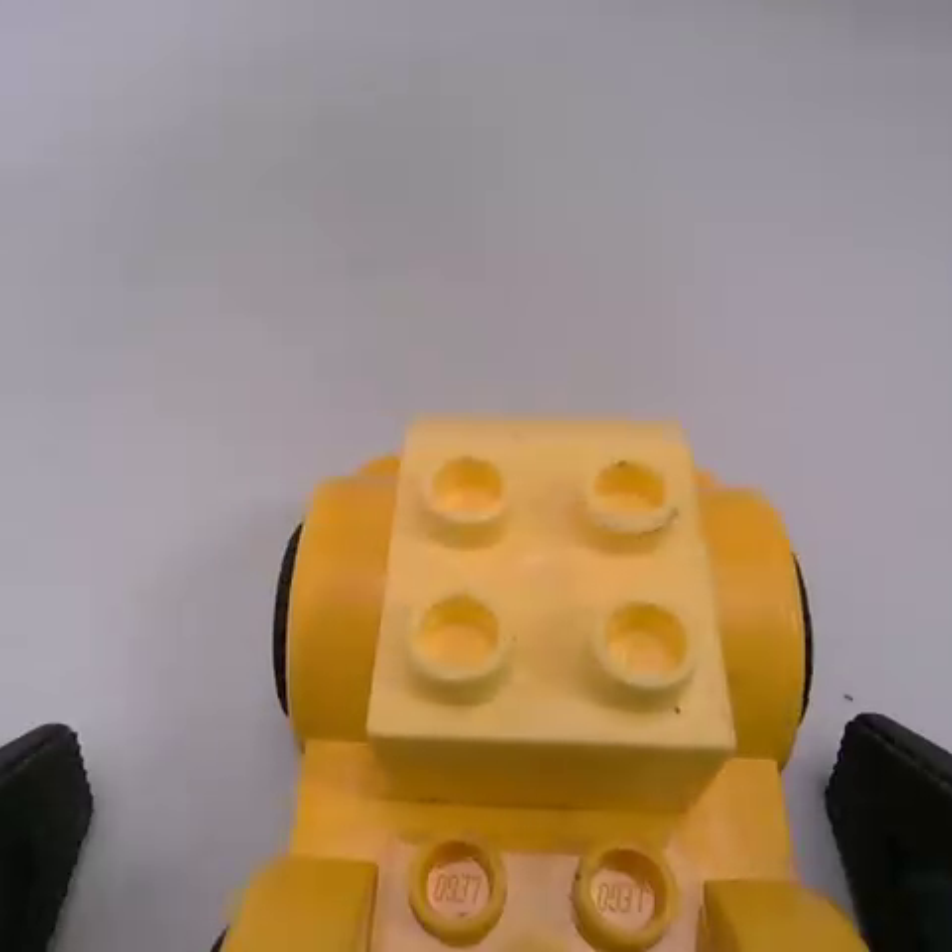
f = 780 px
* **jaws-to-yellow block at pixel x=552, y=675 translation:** Right by 0.8 centimeters, up by 2.4 centimeters, back by 1.3 centimeters.
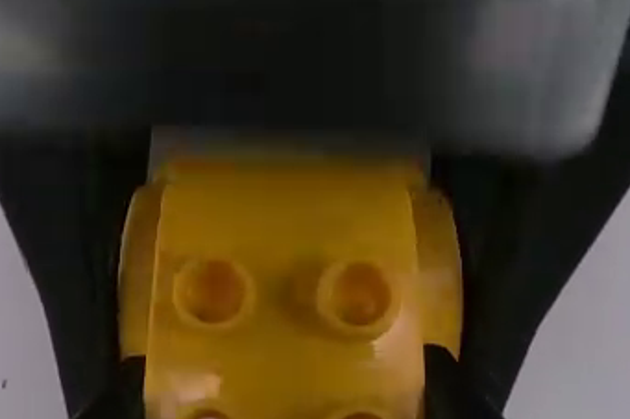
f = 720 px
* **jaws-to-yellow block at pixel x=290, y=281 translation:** Right by 0.1 centimeters, up by 1.8 centimeters, forward by 0.1 centimeters.
